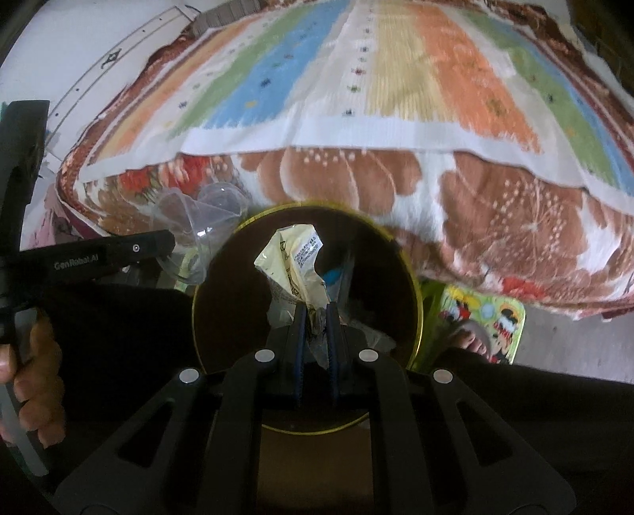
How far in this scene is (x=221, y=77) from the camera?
372 mm

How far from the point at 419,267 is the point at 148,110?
25.69 inches

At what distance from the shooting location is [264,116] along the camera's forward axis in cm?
26.6

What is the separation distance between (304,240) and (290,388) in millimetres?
88

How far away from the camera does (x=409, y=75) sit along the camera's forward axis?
0.829 ft

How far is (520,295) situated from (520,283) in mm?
31

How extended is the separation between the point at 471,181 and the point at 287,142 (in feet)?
0.64

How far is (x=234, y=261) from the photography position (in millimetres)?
302

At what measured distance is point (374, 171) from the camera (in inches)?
8.72

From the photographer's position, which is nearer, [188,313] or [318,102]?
[318,102]

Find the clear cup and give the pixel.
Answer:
(200, 221)

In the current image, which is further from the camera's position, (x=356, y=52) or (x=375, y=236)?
(x=356, y=52)

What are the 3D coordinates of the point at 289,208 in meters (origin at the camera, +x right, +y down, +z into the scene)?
(-0.029, -0.047, 0.272)

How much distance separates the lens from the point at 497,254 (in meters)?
0.22

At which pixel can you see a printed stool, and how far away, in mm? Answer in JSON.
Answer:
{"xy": [487, 317], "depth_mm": 390}

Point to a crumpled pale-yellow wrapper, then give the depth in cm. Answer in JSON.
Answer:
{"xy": [291, 259], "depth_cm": 12.8}

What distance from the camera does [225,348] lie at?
0.28 meters

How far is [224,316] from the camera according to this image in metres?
0.30

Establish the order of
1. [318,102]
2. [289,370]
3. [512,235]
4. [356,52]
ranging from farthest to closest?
[356,52] > [318,102] > [512,235] > [289,370]

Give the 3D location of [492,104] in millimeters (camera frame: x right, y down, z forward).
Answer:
(233, -191, 210)
